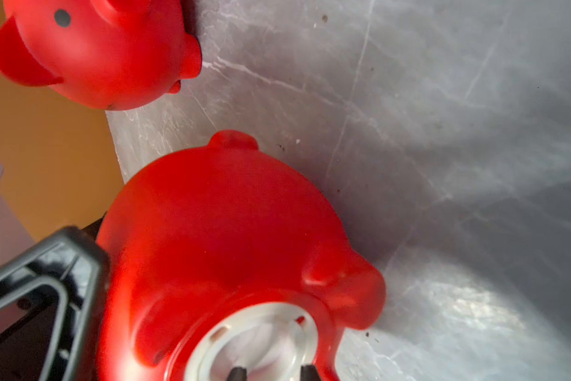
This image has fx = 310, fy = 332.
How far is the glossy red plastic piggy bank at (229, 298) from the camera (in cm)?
9.5
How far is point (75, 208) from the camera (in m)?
0.59
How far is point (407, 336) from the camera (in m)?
0.12
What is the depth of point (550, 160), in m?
0.08
